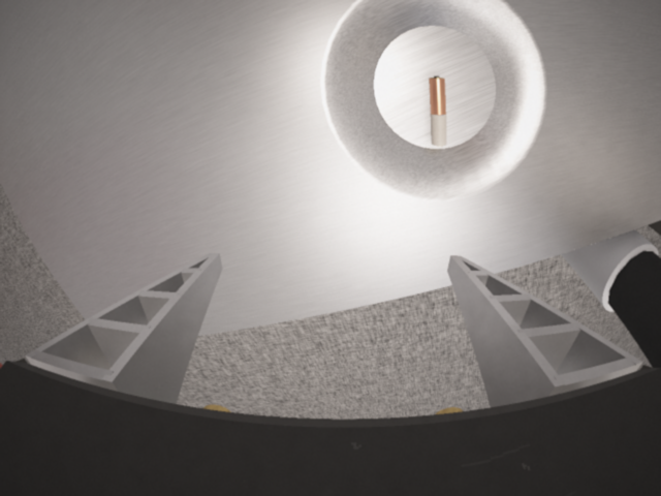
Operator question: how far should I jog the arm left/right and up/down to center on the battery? Right by 6.3 centimetres and up by 4.7 centimetres
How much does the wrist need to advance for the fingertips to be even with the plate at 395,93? 11.2 centimetres
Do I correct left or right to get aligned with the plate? Right
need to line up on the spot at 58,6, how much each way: Left by 22.6 centimetres and up by 16.5 centimetres
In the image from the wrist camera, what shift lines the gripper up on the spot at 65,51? Left by 21.9 centimetres and up by 12.1 centimetres
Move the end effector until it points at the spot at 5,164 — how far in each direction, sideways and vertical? Left by 35.7 centimetres and up by 3.6 centimetres
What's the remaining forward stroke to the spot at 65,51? 11.9 centimetres
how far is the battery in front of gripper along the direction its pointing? 10.1 centimetres
